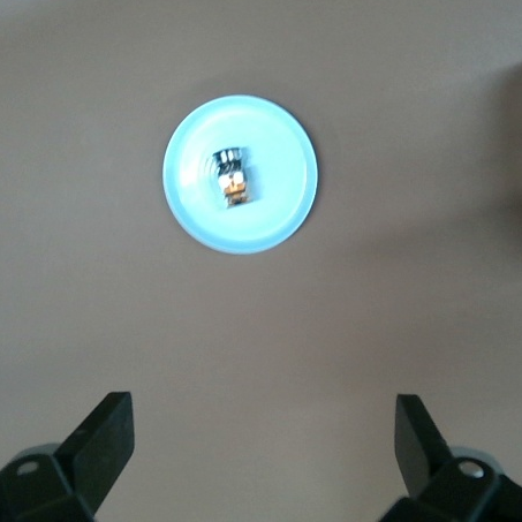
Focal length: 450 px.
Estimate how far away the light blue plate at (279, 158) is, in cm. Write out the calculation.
Real span ≈ 18.6 cm
Opposite edges: (240, 96), (240, 252)
Span in the image = 252 - 96 = 156 px
Depth = focal length · real span / span in the image = 450 · 18.6 / 156 = 53.7 cm
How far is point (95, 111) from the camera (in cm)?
54.1
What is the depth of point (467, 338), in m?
0.583
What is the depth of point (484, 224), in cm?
55.3
